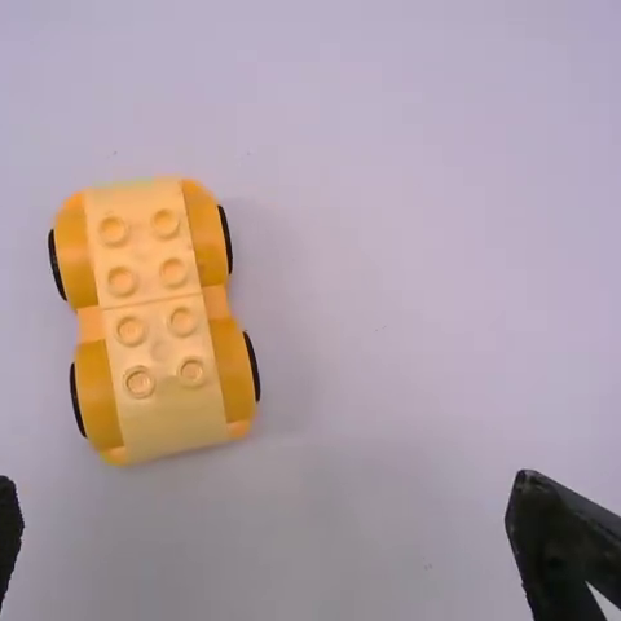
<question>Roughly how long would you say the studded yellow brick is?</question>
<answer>Probably 8.8 cm.</answer>
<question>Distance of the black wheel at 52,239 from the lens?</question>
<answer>The black wheel at 52,239 sits about 16.7 cm away.</answer>
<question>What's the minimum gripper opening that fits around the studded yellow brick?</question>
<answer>It measures about 5.0 cm.</answer>
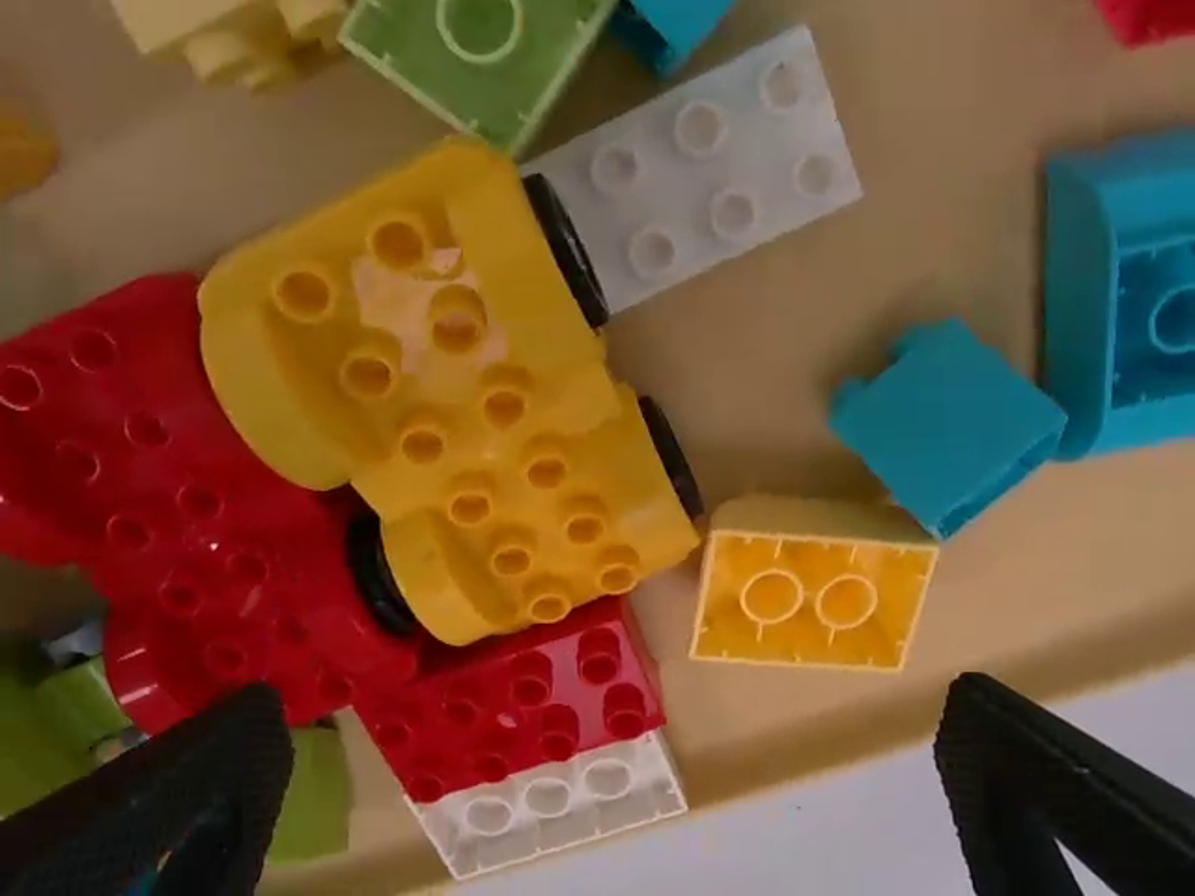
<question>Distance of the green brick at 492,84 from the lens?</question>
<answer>The green brick at 492,84 sits about 11.8 cm away.</answer>
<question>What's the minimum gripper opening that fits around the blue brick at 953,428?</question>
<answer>It measures about 3.2 cm.</answer>
